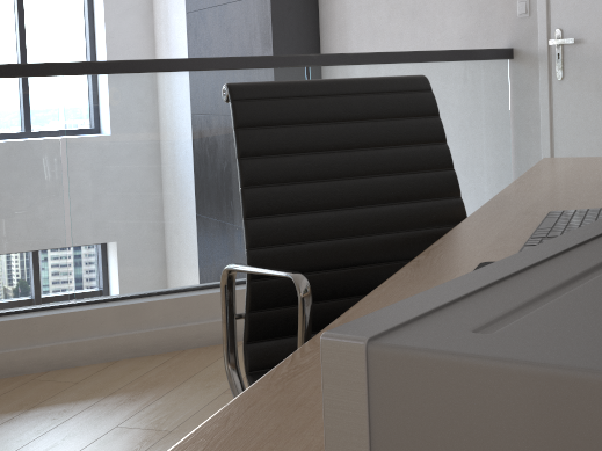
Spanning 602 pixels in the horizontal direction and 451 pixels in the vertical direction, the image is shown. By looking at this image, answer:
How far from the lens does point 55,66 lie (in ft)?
12.0

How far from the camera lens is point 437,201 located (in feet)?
6.85

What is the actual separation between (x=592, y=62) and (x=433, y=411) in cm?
407

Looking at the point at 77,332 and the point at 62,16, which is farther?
the point at 62,16

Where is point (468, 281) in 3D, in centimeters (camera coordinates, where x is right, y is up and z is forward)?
(5, -2, 32)

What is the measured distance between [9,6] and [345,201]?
7674 millimetres

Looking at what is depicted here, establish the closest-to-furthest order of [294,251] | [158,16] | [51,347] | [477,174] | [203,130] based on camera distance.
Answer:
[294,251] → [51,347] → [203,130] → [477,174] → [158,16]

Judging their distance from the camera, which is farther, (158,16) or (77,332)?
(158,16)

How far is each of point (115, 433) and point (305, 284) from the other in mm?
1583

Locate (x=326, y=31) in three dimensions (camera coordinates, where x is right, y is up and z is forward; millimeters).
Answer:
(153, 1163, 6111)

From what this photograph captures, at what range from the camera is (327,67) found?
13.7 feet

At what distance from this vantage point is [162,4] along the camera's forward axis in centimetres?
878

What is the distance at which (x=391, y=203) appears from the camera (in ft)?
6.71

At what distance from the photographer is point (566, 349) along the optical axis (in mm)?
243

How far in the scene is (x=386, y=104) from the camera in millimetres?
2083

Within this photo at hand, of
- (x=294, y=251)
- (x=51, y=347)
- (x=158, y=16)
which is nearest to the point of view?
(x=294, y=251)

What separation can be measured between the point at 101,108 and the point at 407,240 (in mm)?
2035

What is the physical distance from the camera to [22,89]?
3.65m

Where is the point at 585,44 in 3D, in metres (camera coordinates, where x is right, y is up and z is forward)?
(1.14, 0.73, 4.12)

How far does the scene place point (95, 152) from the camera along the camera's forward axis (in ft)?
12.4

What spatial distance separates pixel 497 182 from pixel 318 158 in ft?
8.98

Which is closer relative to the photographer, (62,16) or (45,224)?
(45,224)

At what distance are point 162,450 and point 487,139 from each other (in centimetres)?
230
